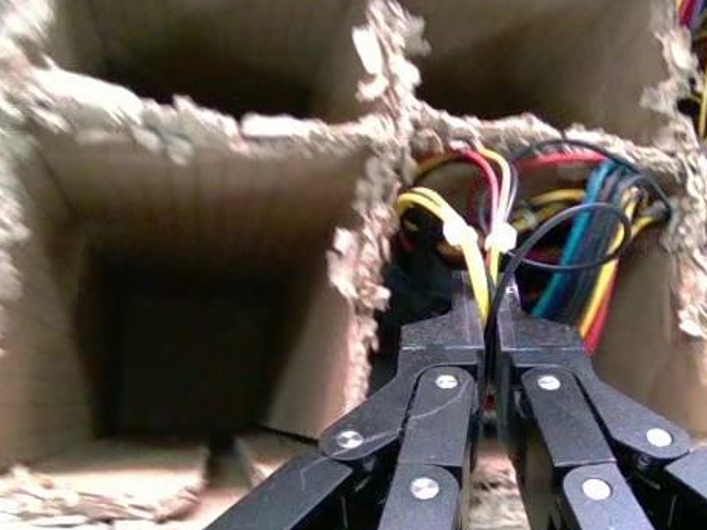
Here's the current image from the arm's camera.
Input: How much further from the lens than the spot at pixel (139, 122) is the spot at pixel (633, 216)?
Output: around 2.9 cm
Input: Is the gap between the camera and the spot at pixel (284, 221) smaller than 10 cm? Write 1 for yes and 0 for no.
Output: 0
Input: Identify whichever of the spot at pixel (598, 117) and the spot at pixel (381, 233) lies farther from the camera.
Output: the spot at pixel (598, 117)
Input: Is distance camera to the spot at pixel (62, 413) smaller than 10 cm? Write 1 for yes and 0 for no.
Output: 0
